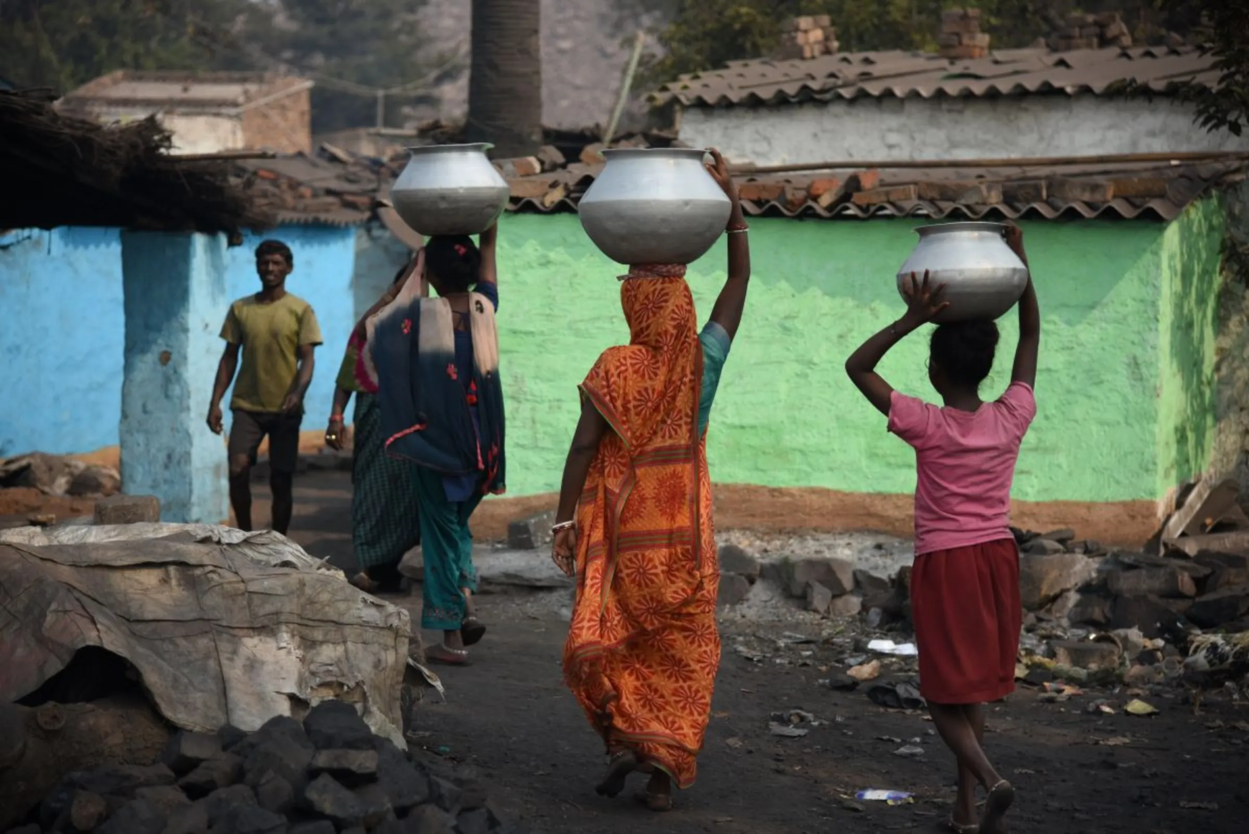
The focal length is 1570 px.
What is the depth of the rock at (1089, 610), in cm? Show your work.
Edges: (1068, 613), (1111, 613)
Real size ≈ 22.4 cm
Apparent size = 1111 - 1068 = 43 px
Depth = focal length × real size / apparent size = 1570 × 22.4 / 43 = 817.9 cm
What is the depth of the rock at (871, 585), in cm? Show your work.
Edges: (853, 571), (895, 595)
Real size ≈ 26.6 cm
Apparent size = √((895 - 853)² + (595 - 571)²) = 48 px
Depth = focal length × real size / apparent size = 1570 × 26.6 / 48 = 870.0 cm
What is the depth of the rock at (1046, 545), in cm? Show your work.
Edges: (1023, 547), (1065, 547)
Real size ≈ 23.0 cm
Apparent size = 1065 - 1023 = 42 px
Depth = focal length × real size / apparent size = 1570 × 23.0 / 42 = 859.8 cm
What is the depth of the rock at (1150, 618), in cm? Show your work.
Edges: (1111, 602), (1183, 619)
Real size ≈ 37.2 cm
Apparent size = √((1183 - 1111)² + (619 - 602)²) = 74 px
Depth = focal length × real size / apparent size = 1570 × 37.2 / 74 = 789.2 cm
